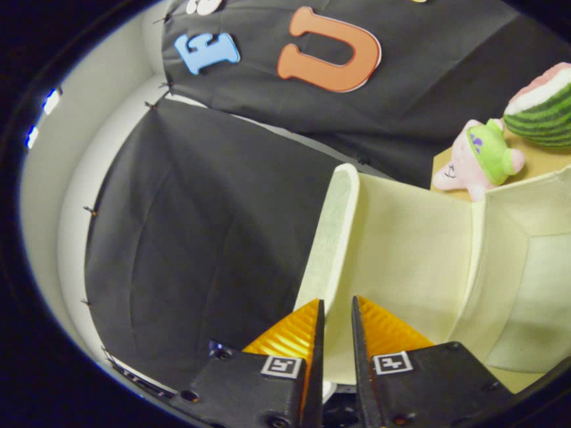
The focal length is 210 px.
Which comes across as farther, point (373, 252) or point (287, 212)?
point (287, 212)

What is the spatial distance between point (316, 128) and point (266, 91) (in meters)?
0.273

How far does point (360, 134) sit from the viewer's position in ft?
2.275

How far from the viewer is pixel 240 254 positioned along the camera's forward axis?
2.406 ft

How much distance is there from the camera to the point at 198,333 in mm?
624

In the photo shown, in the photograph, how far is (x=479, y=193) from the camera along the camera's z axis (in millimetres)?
279

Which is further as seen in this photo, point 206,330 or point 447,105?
point 206,330

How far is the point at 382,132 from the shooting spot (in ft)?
2.022

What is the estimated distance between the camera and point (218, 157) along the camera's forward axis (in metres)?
0.791

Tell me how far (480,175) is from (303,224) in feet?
1.994

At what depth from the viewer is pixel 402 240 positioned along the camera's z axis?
0.146 meters

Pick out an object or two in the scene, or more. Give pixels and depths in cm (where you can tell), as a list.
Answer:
- plush watermelon slice (558, 107)
- tabletop (552, 159)
- green cap (482, 157): 22.7 cm

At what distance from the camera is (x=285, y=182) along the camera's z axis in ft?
2.617

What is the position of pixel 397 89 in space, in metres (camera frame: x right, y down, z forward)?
(0.291, -0.407, 0.429)

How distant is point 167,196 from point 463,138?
932 millimetres

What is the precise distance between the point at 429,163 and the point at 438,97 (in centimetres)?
33.7

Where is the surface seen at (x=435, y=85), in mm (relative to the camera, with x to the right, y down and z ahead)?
(364, -397, 342)
